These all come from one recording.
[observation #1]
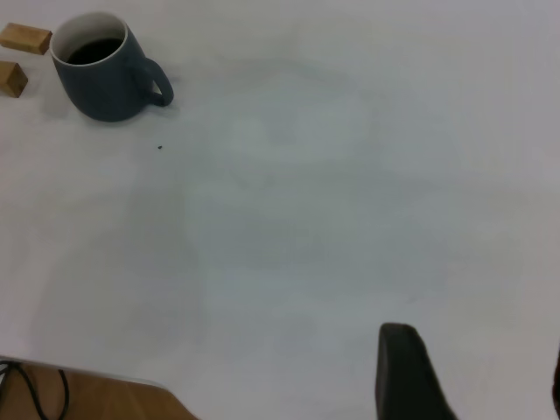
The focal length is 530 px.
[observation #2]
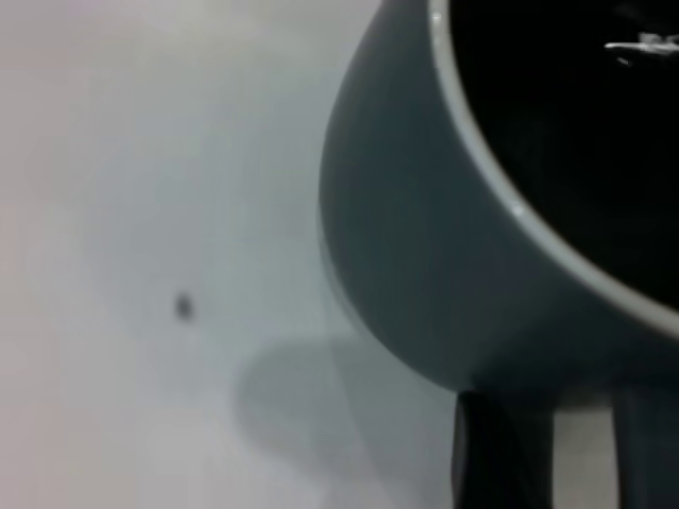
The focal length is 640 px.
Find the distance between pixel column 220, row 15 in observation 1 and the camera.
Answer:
70.5 cm
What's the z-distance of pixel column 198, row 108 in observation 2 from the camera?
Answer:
18.1 cm
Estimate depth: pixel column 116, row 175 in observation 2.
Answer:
17.3 cm
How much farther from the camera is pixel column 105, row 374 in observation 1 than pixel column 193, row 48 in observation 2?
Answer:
29.0 cm
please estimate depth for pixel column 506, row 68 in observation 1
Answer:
63.5 cm
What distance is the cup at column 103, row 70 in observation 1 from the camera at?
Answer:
55.0 cm
